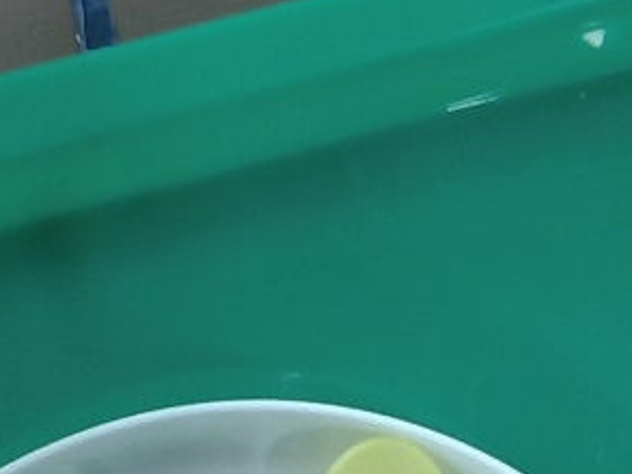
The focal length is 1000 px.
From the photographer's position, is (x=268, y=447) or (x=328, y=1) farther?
(x=268, y=447)

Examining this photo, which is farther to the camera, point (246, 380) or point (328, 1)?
point (246, 380)

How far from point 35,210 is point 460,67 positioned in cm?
9.0

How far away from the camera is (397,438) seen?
0.189 meters

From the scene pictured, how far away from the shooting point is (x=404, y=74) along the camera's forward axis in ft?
0.651

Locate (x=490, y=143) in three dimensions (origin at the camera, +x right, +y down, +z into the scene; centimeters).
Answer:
(3.7, -2.0, 21.2)

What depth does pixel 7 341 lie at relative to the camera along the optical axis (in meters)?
0.201

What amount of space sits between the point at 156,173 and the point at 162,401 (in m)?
0.047

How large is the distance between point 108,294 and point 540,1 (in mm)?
101

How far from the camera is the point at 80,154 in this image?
0.572 feet

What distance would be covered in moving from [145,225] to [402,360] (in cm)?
6.0

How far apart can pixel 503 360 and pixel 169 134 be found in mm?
84

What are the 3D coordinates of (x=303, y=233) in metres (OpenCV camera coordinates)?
(-0.003, -0.001, 0.208)

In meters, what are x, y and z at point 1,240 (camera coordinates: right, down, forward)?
(-0.064, 0.001, 0.200)

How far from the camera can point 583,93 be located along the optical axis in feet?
0.704

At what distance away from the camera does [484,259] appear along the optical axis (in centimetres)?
21.2

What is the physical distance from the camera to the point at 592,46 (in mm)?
208

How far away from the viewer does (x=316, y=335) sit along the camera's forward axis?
20.8 centimetres

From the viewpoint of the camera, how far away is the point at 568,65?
0.210 meters

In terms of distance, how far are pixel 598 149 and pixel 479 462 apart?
0.236 ft

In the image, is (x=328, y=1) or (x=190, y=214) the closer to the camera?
(x=328, y=1)
